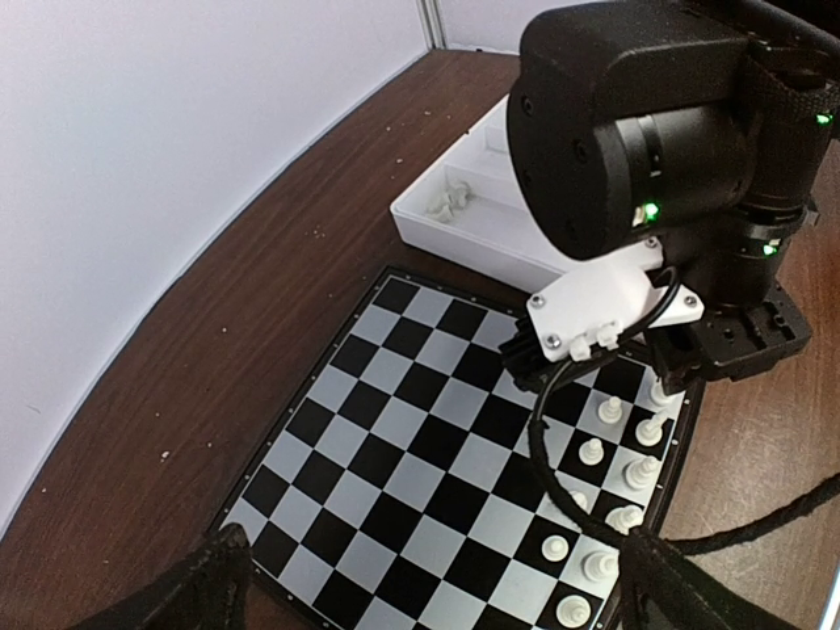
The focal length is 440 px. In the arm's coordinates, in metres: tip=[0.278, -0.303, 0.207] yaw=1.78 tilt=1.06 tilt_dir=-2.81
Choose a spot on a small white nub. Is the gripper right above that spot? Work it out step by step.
Small white nub: at (572, 609)
Going straight down, the gripper lands at: (497, 582)
Offset right in the image ≈ 0.043 m
Offset up in the image ≈ -0.021 m
Image right, in the arm's axes = (cos(yaw), sin(yaw)) = (cos(1.78), sin(1.78)) = (-0.208, 0.978)
Image up, in the arm's axes = (-sin(yaw), cos(yaw)) = (-0.978, -0.208)
Move = offset right * image right + offset up * image up = 0.043 * (-0.208, 0.978) + (-0.021) * (-0.978, -0.208) = (0.012, 0.046) m
Goal = tip + move = (0.278, -0.303) + (0.012, 0.046) = (0.290, -0.257) m
Distance to move = sqrt(0.012^2 + 0.046^2) = 0.048 m
Lined up (within 0.02 m)? 0.048 >= 0.02, so no
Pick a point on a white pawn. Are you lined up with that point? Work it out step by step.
White pawn: at (610, 407)
Going straight down, the gripper lands at: (497, 582)
Offset right in the image ≈ 0.082 m
Offset up in the image ≈ 0.103 m
Image right, in the arm's axes = (cos(yaw), sin(yaw)) = (cos(1.78), sin(1.78)) = (-0.208, 0.978)
Image up, in the arm's axes = (-sin(yaw), cos(yaw)) = (-0.978, -0.208)
Move = offset right * image right + offset up * image up = 0.082 * (-0.208, 0.978) + 0.103 * (-0.978, -0.208) = (-0.118, 0.059) m
Goal = tip + move = (0.278, -0.303) + (-0.118, 0.059) = (0.160, -0.244) m
Distance to move = sqrt((-0.118)^2 + 0.059^2) = 0.132 m
Lined up (within 0.02 m)? 0.132 >= 0.02, so no
